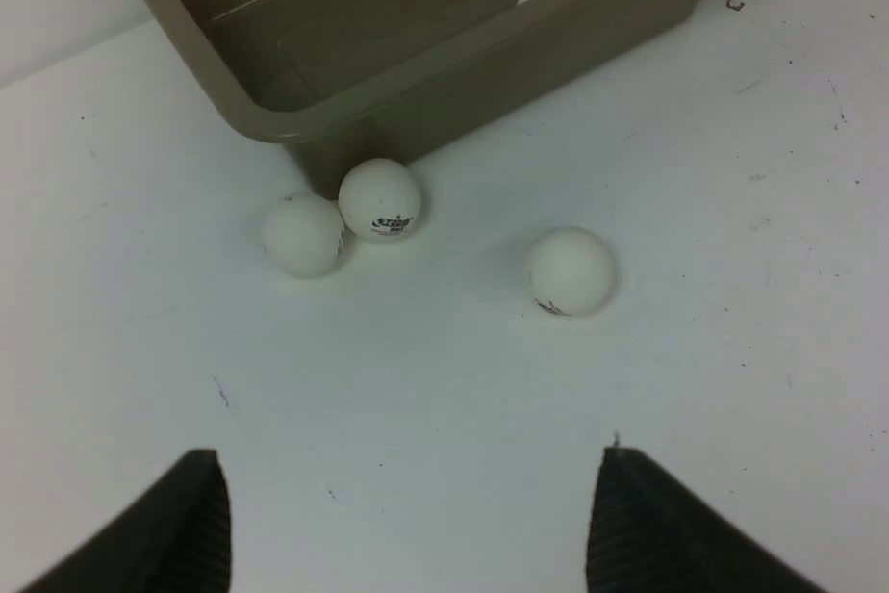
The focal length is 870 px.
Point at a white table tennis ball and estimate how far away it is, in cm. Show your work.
Position in the image: (571, 264)
Endpoints: (527, 271), (615, 271)
Apparent size = 615 - 527 = 88 px
Actual size ≈ 3.8 cm
Depth = focal length × actual size / apparent size = 870 × 3.8 / 88 = 37.6 cm
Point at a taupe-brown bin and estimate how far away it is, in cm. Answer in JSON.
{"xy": [361, 42], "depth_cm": 50.5}
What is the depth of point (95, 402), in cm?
39.3
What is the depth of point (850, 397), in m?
0.36
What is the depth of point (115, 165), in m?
0.47
